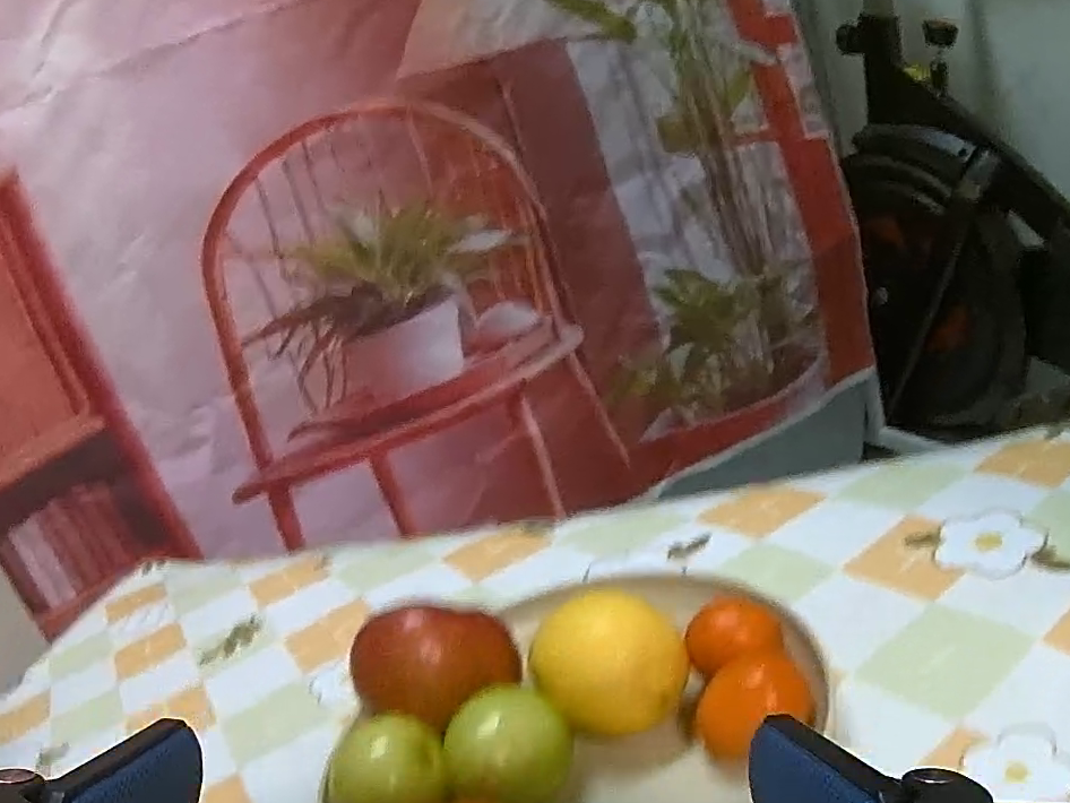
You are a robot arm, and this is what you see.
To grasp the green apple @ (510, 748), the gripper must open about two inches.
Relative to the camera, the red apple @ (415, 661) sits at a depth of thirteen inches.
